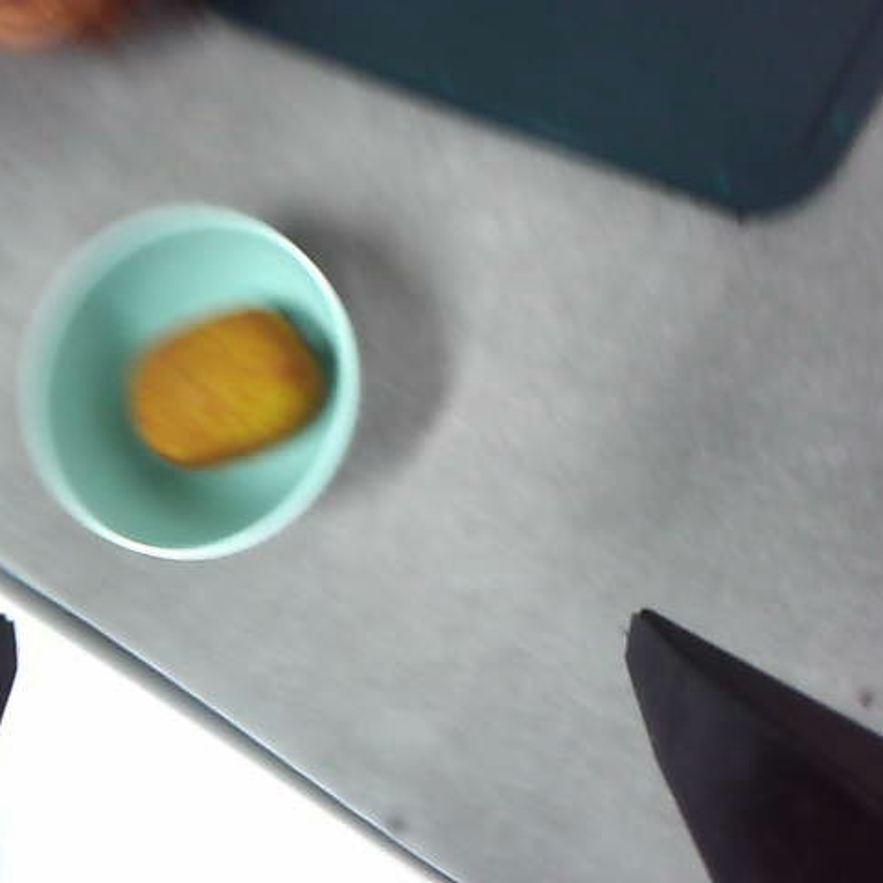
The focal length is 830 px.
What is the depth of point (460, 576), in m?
0.30
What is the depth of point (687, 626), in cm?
28.2
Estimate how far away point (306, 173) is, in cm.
33.6
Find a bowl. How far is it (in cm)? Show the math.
Location: (96, 451)
Endpoints: (190, 206), (190, 558)
Size in pixels = 558 - 206 = 352 px
Actual size ≈ 12.1 cm
Depth = focal length · actual size / size in pixels = 830 · 12.1 / 352 = 28.5 cm
